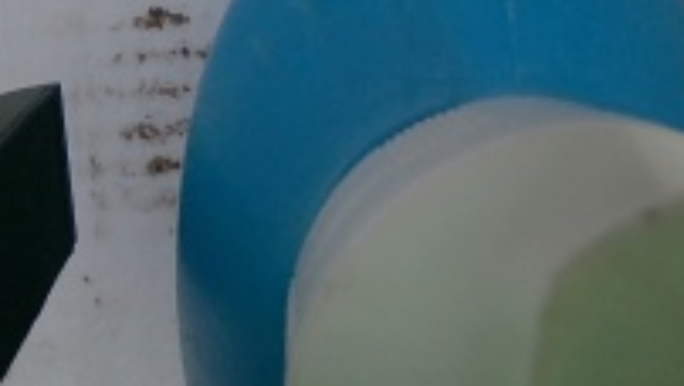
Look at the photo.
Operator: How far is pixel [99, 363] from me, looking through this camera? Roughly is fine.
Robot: 9 in.
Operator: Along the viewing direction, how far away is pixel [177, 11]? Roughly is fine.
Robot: 8 in.
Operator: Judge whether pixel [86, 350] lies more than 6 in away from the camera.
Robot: Yes.
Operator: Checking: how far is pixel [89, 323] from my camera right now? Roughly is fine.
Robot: 9 in.
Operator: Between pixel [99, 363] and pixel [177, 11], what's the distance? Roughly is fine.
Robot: 5 in.
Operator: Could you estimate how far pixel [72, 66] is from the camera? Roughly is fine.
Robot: 9 in.
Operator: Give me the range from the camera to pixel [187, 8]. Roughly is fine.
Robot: 8 in.
